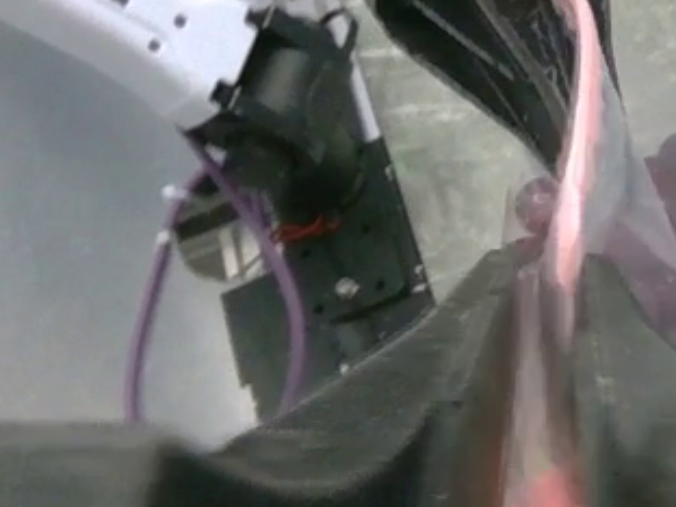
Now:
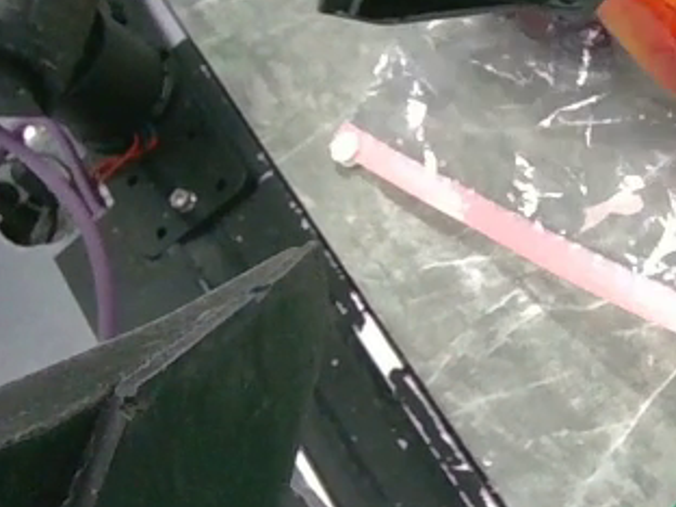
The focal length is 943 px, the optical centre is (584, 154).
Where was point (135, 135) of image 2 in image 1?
[320, 215]
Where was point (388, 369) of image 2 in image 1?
hidden
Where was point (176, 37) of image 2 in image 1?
[372, 134]
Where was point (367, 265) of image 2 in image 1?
hidden
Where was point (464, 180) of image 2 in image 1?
hidden
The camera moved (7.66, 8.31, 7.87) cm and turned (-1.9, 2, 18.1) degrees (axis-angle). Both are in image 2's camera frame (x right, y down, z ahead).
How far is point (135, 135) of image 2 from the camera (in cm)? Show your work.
Same point in image 1: (320, 215)
Lens distortion: small
Without the rotation = (320, 215) rotated by (1.9, -2, -18.1) degrees = (313, 269)
Parallax in x = 313 − 135 = 178 px
Pixels from centre = 313 − 584 = -271 px
Depth = (focal length × move right − pixels from centre × move ahead) / parallax = (943 × 7.66 − (-271) × 7.87) / 178 = (7223.38 − (-2132.77)) / 178 = 9356.15 / 178 = 52.6 cm
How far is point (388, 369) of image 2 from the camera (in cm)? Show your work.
Same point in image 1: hidden, so can't triangulate
Depth ≈ 44.8 cm
